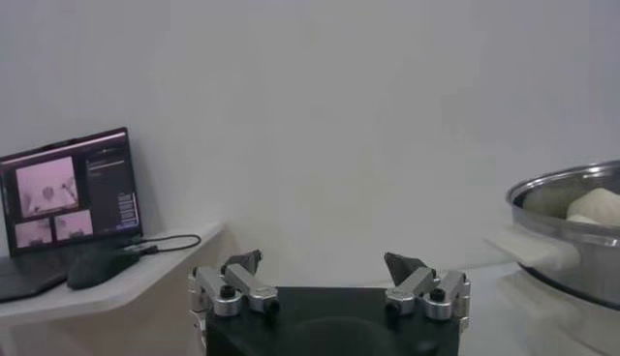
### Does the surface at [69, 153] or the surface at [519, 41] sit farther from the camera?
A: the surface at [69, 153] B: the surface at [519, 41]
A

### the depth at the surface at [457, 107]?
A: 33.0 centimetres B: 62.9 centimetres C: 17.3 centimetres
B

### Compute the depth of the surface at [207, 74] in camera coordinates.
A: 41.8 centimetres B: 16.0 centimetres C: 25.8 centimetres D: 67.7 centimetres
D

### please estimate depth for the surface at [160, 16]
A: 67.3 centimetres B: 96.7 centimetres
A

